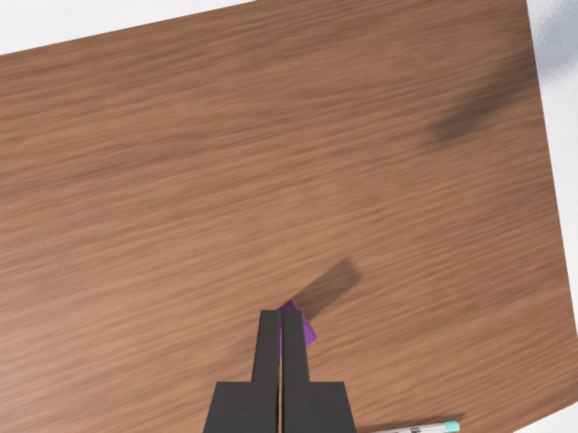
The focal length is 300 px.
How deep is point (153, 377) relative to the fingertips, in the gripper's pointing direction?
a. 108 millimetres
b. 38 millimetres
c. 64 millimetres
c.
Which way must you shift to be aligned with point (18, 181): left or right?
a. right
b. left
b.
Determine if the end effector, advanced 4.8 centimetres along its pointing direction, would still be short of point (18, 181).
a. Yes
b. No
a.
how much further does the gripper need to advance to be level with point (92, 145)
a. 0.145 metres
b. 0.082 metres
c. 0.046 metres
b.
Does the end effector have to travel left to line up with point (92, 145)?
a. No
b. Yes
b.
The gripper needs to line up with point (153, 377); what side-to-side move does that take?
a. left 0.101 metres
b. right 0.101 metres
a.
